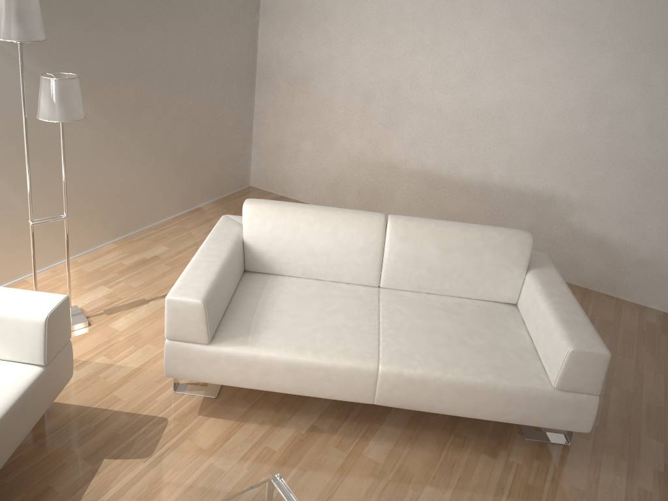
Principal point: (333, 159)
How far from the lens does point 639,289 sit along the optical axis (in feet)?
12.4

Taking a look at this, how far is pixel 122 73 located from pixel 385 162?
79.7 inches

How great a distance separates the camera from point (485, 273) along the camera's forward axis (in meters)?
2.82

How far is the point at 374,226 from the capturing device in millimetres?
2846

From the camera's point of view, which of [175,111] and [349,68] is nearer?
[175,111]

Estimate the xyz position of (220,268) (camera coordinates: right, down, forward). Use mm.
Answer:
(-503, 486, 2538)

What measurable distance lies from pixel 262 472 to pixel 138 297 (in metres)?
1.44

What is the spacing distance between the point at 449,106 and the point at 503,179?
0.64 metres

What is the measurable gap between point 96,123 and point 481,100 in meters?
2.57

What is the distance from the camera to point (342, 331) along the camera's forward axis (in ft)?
8.11

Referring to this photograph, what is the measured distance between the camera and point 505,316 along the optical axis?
2728 millimetres

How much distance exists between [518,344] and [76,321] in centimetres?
219

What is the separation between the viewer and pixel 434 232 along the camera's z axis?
112 inches

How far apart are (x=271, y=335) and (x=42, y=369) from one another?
0.86m

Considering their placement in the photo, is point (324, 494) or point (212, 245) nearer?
point (324, 494)

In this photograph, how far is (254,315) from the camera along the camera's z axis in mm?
2525

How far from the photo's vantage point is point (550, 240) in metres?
3.99

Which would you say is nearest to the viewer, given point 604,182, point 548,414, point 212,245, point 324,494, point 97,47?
point 324,494

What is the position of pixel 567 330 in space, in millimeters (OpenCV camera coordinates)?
(950, 696, 2320)

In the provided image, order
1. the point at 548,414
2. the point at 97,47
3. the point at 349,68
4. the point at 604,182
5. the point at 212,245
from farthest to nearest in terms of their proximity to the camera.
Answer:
1. the point at 349,68
2. the point at 604,182
3. the point at 97,47
4. the point at 212,245
5. the point at 548,414

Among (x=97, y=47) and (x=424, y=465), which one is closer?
(x=424, y=465)

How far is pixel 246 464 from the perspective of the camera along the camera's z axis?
2.24 metres

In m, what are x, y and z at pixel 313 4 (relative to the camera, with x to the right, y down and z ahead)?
(-0.16, -1.22, 4.50)
